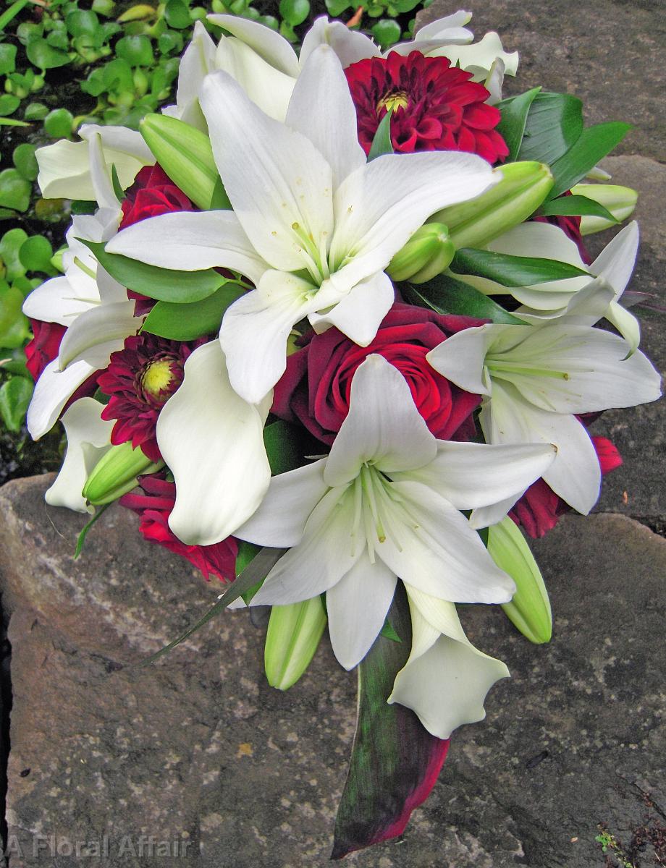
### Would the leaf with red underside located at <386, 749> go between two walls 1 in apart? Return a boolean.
False

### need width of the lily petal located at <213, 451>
1.7 in

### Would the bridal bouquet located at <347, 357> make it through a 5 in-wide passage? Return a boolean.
False

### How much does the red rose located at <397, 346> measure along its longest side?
3.5 in

